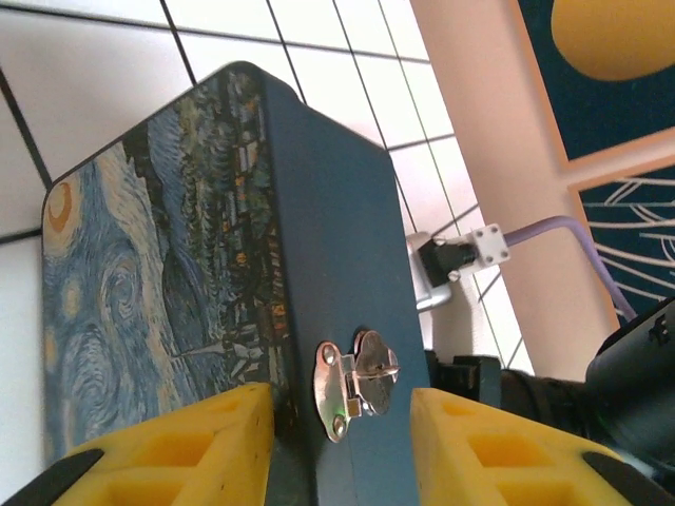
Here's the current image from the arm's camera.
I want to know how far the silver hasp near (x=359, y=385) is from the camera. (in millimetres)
108 mm
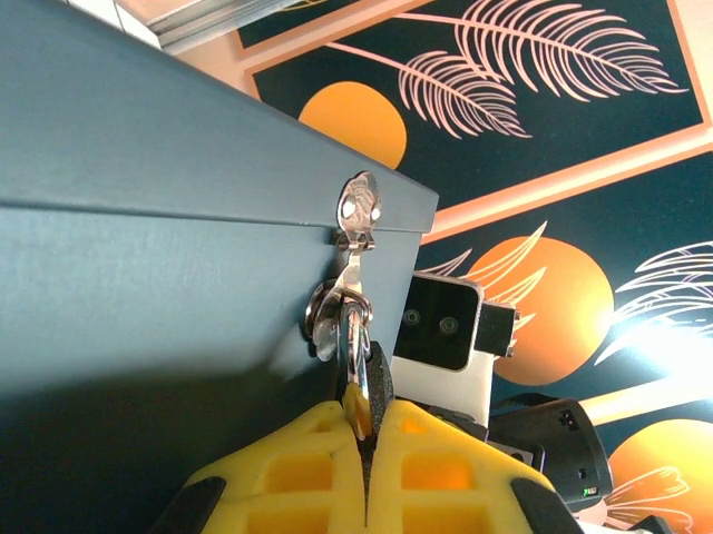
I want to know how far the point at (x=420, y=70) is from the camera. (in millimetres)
677 mm
